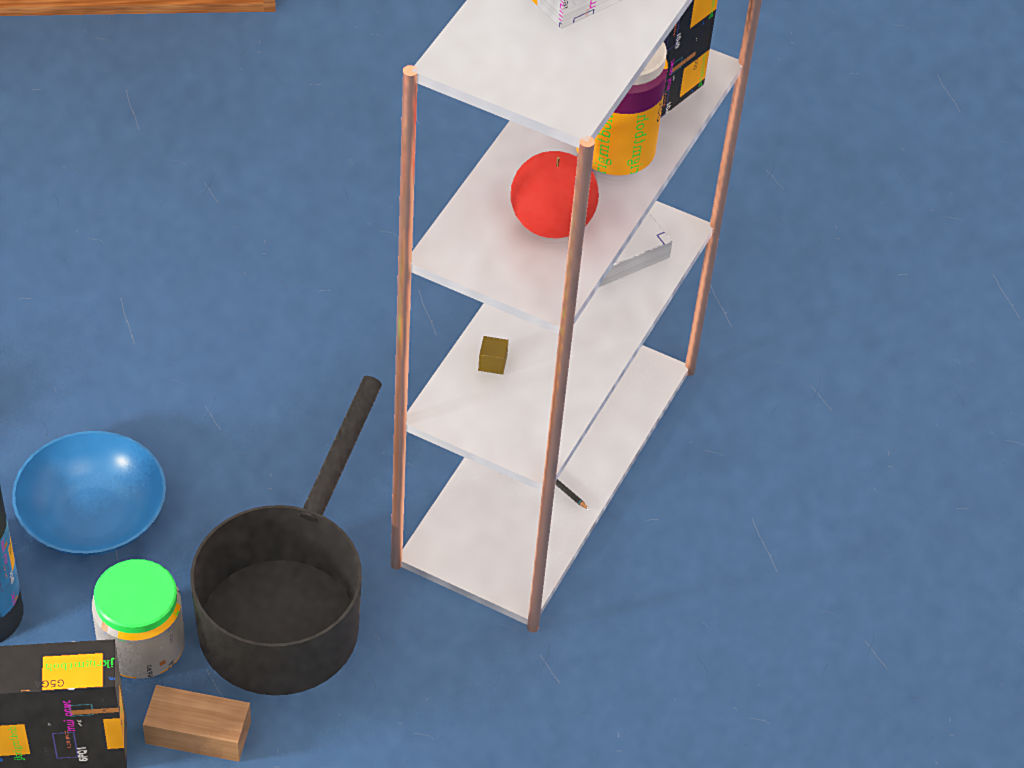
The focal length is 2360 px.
- camera-to-jar located at (x=140, y=617) distance: 7.6 feet.
- the bowl located at (x=89, y=493) camera depth: 8.2 feet.
- farther object (the surface at (x=201, y=18) | the block located at (x=493, y=355)): The surface at (x=201, y=18).
- the surface at (x=606, y=98) vs the surface at (x=344, y=413) nearer: The surface at (x=606, y=98).
- deeper object, the surface at (x=624, y=209) vs the surface at (x=655, y=332): The surface at (x=655, y=332).
- the surface at (x=162, y=719) distance to camera: 7.6 feet.
